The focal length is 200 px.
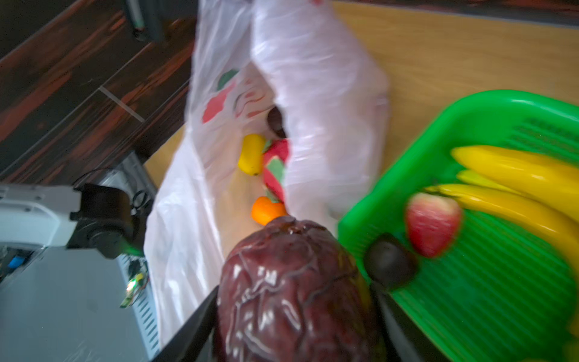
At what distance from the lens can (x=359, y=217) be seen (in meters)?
0.219

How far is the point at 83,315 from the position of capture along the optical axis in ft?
1.271

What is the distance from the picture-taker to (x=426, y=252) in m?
0.246

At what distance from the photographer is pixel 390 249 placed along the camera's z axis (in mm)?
232

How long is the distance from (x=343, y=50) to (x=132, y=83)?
57.6 cm

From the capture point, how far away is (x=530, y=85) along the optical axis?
322 millimetres

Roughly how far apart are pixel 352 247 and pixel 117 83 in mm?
632

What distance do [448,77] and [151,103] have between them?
0.706 m

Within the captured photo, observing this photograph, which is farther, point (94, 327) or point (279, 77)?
point (94, 327)

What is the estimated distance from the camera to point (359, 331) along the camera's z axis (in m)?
0.063

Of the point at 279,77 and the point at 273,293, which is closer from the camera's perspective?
the point at 273,293

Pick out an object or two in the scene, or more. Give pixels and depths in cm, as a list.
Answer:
- bananas (516,175): 19.1 cm
- dark maroon fruit (291,313): 5.9 cm
- green basket (488,301): 22.8 cm

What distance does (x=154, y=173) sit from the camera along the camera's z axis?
513 mm

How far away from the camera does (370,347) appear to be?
0.059 metres

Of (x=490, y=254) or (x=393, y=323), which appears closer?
(x=393, y=323)

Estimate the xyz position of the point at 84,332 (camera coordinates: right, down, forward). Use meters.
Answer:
(-0.388, 0.264, 0.371)

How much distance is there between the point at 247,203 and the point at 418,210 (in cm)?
27.9

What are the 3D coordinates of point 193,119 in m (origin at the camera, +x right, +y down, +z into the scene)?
(-0.098, -0.053, 0.193)
